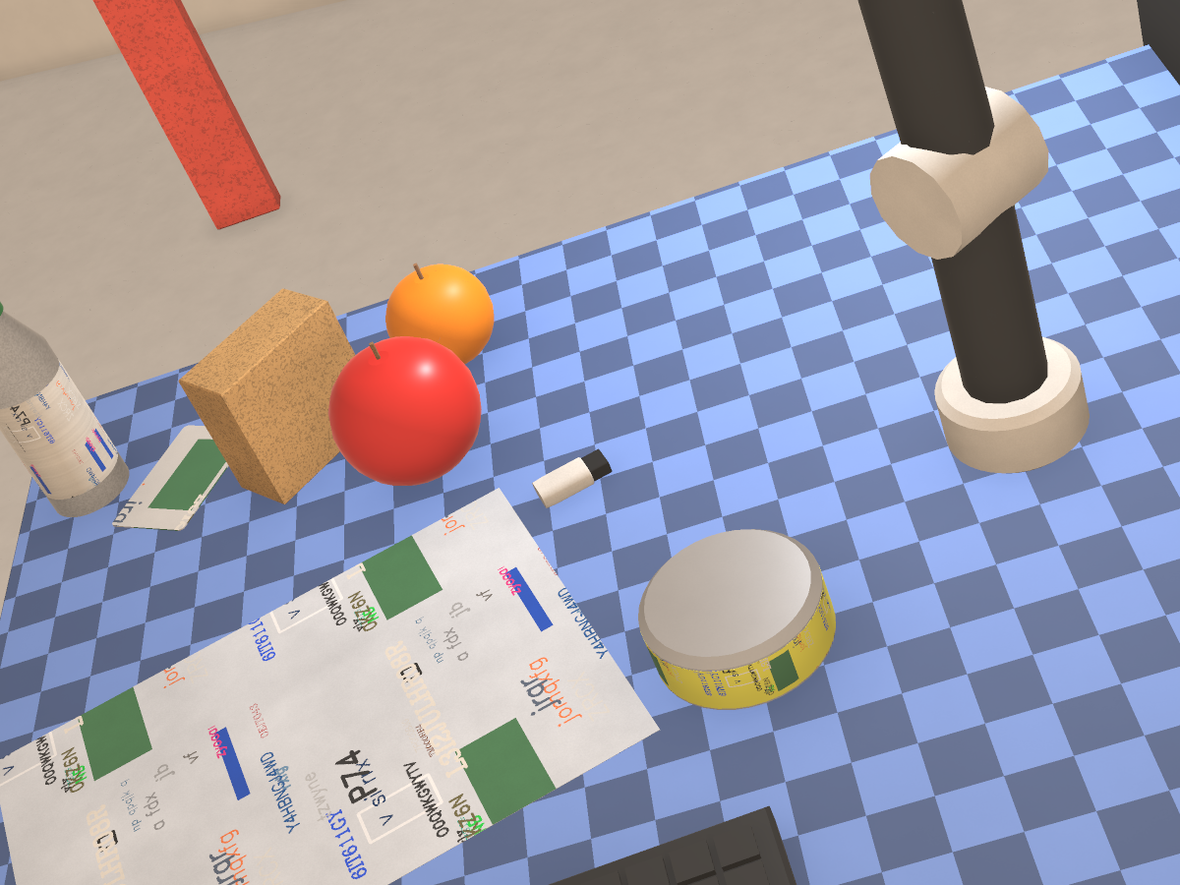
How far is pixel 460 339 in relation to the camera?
1.05 m

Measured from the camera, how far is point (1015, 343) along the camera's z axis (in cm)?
83.2

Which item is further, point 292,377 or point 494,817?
point 292,377

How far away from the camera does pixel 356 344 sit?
1.13 m

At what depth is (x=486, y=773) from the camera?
0.83m

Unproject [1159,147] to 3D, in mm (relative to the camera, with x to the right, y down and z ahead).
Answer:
(316, -164, 1021)

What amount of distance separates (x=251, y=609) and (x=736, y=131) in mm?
2036

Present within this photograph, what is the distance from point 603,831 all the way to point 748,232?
1.405ft

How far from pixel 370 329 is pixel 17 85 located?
3113mm

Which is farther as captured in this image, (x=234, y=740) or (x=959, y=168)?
(x=234, y=740)

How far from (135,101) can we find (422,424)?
2945 mm

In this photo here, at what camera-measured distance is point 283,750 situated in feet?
2.90

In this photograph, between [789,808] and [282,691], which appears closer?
[789,808]

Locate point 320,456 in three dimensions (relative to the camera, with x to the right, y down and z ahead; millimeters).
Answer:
(-153, 8, 1042)

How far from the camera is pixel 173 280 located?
121.99 inches

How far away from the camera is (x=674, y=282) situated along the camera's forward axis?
107.3 cm

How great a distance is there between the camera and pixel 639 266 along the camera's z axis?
3.598 feet
